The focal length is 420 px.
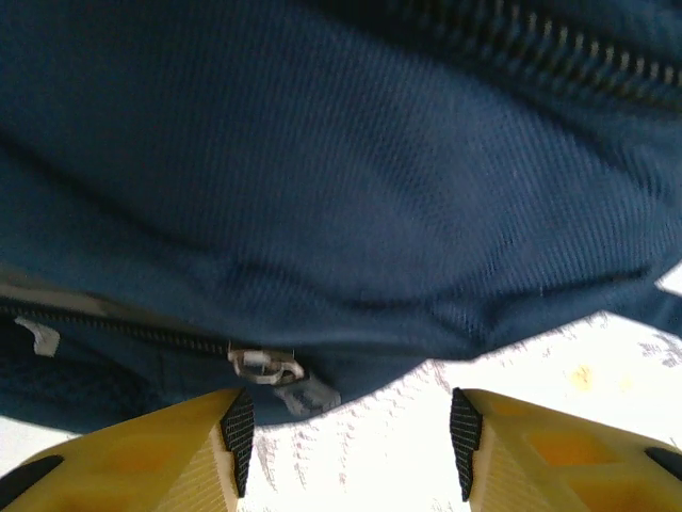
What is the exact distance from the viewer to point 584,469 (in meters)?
0.06

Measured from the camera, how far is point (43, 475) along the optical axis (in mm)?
61

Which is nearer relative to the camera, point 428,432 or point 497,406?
point 497,406

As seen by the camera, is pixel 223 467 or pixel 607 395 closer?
pixel 223 467

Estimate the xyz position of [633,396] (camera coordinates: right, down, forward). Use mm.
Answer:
(153, 74, 218)

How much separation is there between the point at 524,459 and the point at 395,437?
14.3 cm

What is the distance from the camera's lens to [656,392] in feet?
0.72

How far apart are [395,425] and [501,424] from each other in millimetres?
133

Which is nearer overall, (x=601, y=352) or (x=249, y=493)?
(x=249, y=493)

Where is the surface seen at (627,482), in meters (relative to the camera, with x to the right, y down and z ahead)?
(0.040, 0.032, 0.058)

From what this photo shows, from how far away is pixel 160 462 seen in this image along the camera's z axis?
0.224ft

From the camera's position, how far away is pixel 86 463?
6.4 centimetres

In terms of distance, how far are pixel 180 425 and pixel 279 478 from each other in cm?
13.0

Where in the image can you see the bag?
(341, 181)

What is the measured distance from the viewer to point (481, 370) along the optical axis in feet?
0.67

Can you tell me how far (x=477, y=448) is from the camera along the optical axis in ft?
0.25

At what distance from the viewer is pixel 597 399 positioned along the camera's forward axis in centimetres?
21.4

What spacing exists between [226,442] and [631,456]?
0.222 feet

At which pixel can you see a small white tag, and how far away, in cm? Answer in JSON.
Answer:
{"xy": [41, 337], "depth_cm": 15.8}
